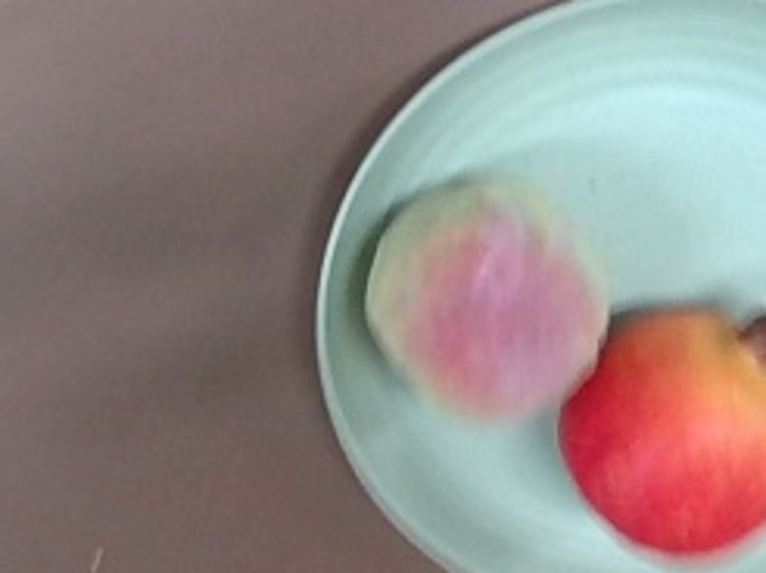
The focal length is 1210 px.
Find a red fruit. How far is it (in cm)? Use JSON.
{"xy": [692, 434], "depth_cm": 37.1}
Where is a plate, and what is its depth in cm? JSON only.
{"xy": [748, 147], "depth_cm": 39.8}
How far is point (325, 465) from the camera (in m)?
0.466
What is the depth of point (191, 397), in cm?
46.5
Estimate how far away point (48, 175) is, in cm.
44.4
